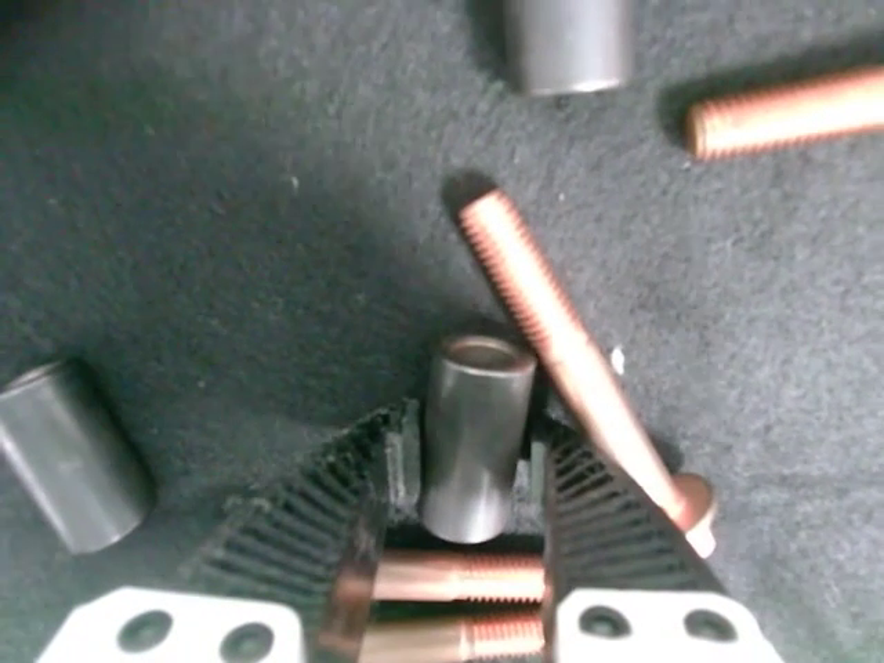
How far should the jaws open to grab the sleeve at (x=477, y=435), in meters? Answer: approximately 0.020 m
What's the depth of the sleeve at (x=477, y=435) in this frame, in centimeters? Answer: approximately 12.1 cm
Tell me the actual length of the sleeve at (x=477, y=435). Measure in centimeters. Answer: approximately 4.3 cm
